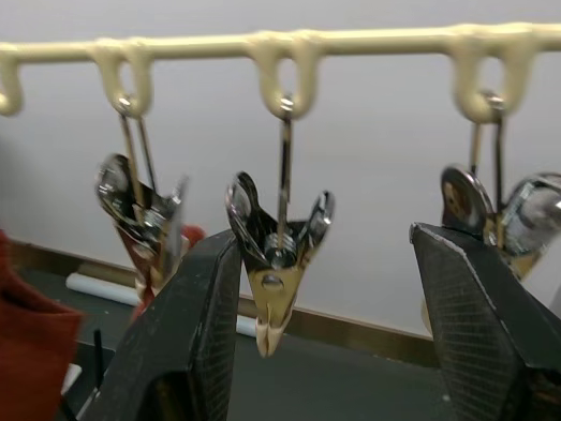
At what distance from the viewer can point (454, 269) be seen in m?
0.08

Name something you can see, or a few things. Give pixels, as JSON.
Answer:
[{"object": "empty clip", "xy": [276, 251]}]

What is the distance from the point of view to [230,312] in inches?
3.39

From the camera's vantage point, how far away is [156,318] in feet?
0.23

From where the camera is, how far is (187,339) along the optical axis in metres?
0.06

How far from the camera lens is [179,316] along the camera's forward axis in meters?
0.07

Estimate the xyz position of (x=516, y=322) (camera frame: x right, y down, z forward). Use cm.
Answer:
(3.6, 1.7, 6.3)

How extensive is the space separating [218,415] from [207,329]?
0.062 ft

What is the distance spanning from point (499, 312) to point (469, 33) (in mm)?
91

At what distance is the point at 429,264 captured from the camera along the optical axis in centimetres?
9.6

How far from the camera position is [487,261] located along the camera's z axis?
0.243 ft

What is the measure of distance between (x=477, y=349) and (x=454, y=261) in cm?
1.7

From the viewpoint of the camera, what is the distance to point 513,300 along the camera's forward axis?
0.07 meters

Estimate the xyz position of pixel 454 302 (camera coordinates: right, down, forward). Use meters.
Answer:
(0.033, 0.018, 0.080)

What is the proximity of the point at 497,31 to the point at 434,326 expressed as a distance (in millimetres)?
88
